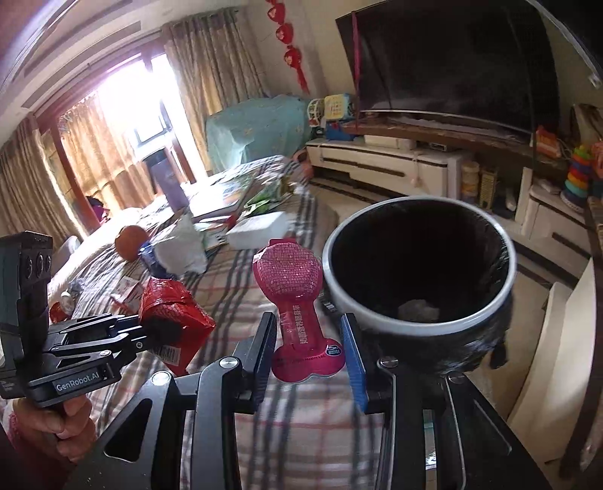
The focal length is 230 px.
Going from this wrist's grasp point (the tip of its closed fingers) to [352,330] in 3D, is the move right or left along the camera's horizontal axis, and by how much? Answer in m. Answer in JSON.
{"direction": "right", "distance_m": 0.020}

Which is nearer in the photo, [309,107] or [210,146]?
[309,107]

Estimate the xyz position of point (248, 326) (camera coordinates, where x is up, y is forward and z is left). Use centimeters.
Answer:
(-6.8, 22.0, 5.7)

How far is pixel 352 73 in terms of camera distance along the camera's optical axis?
3.439 feet

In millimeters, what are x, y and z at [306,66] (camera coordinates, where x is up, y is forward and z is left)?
(1603, 1440, 0)

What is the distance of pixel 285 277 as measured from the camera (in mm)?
137

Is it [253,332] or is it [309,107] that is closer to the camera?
[253,332]

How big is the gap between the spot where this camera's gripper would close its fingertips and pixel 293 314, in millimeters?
12

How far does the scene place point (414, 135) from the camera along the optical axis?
90.7 centimetres

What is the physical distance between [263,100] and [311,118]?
76.4cm

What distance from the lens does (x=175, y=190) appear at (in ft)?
1.805

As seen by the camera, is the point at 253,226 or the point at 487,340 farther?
the point at 253,226

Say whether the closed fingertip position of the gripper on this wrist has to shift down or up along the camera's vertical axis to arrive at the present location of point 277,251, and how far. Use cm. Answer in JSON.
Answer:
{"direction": "up", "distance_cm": 4.1}

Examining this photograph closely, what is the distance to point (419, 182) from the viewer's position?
3.331 feet

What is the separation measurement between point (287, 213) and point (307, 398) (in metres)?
0.289

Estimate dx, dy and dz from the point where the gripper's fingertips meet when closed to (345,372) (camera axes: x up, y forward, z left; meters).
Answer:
(-0.054, 0.038, -0.030)

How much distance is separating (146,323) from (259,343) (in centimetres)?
10.9

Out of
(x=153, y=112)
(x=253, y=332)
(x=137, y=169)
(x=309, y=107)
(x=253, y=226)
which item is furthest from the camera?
(x=137, y=169)

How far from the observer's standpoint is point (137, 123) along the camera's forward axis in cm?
246.4

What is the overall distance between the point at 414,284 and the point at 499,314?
0.613ft

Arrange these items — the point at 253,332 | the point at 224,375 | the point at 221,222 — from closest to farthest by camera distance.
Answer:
the point at 224,375, the point at 253,332, the point at 221,222

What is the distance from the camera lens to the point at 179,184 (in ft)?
1.832

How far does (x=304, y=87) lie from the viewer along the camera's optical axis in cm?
161.5

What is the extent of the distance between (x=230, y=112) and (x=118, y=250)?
80.37 inches

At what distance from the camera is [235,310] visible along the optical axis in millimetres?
243

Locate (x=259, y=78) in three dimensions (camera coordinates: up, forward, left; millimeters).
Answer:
(2105, 2077, 547)

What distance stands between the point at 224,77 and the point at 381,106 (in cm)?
186.9
